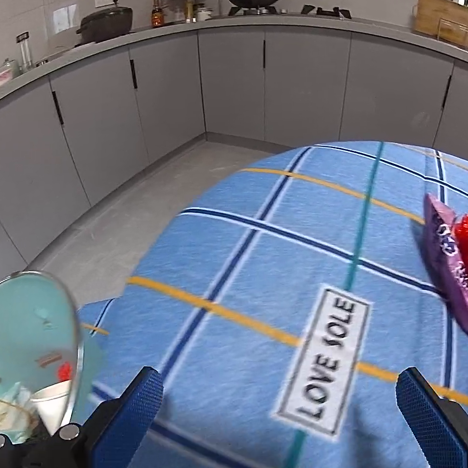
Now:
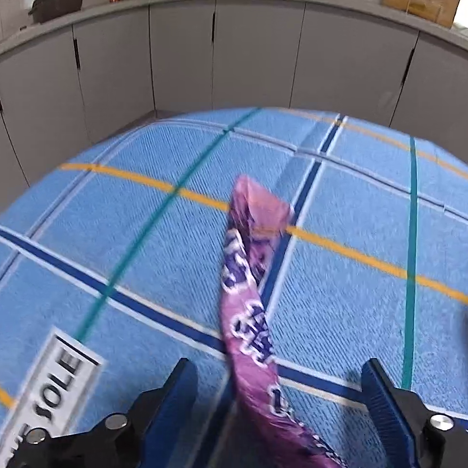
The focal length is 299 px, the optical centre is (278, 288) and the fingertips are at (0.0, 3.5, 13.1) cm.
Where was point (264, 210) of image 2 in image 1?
[445, 216]
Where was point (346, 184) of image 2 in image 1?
[462, 202]
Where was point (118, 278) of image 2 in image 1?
[359, 252]
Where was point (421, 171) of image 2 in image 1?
out of view
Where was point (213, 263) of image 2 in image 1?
[414, 246]
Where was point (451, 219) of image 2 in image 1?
out of view
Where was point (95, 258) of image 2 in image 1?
[334, 238]
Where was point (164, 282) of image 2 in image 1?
[389, 256]
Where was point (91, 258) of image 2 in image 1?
[331, 238]
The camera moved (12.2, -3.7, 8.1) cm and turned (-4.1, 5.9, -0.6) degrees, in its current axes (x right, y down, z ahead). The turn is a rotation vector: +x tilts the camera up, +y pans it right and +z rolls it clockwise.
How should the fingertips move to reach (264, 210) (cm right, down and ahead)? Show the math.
Match in image 1: (445, 216)
Lens distortion: too large to triangulate
Depth ≈ 13.6 cm
Right of the camera ≈ -0.7 cm
Down from the camera ≈ -3.7 cm
Offset = (right, down, depth) − fingertips = (-0.7, -3.7, 13.6) − (0.0, 3.5, 13.1) = (-0.7, -7.2, 0.5) cm
Between the fingers? no
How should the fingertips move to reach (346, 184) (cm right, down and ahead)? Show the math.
Match in image 1: (462, 202)
Lens distortion: too large to triangulate
Depth ≈ 20.0 cm
Right of the camera ≈ 4.8 cm
Down from the camera ≈ -7.4 cm
Offset = (right, down, depth) − fingertips = (4.8, -7.4, 20.0) − (0.0, 3.5, 13.1) = (4.8, -10.9, 6.9) cm
Between the fingers? no
